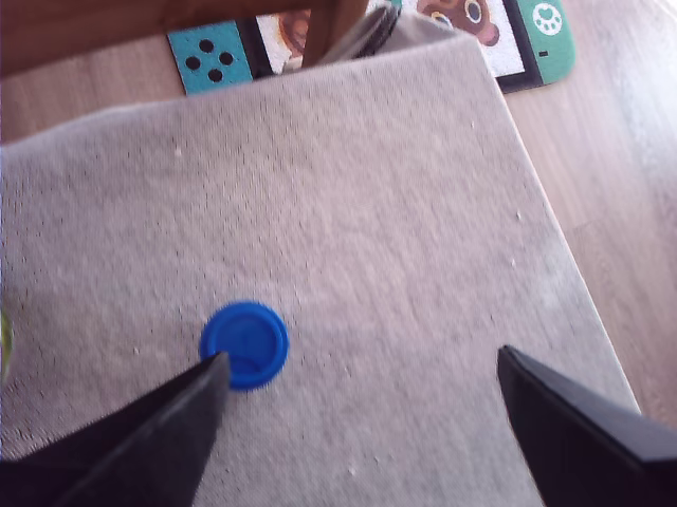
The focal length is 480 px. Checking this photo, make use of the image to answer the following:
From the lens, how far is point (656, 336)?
112.5cm

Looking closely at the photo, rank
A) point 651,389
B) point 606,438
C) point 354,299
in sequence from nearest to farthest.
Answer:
point 606,438
point 354,299
point 651,389

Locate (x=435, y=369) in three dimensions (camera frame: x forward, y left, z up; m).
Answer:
(0.258, -0.050, -0.064)

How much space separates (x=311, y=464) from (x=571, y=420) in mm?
167

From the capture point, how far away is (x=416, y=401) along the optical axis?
0.829 feet

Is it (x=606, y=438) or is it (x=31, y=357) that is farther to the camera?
(x=31, y=357)

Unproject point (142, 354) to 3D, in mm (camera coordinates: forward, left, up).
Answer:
(222, 92, -48)

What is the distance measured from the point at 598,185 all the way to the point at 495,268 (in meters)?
1.019

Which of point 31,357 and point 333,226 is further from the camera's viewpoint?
point 333,226

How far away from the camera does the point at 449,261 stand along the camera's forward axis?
27.2cm

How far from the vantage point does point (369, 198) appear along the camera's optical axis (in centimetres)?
26.6

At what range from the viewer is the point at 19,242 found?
21.6 cm

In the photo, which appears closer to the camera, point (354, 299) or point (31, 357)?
point (31, 357)

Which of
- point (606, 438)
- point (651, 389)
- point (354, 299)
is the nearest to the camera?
point (606, 438)

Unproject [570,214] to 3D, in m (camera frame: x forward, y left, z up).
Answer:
(1.105, -0.525, 0.084)

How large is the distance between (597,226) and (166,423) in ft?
3.958

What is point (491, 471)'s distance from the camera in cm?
25.6

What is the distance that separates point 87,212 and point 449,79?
8.52 inches

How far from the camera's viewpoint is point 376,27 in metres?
0.316

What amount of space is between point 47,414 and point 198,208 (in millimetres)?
112

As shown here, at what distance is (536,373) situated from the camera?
0.110 meters

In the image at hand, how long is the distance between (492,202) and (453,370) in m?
0.102

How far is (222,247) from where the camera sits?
0.240 meters
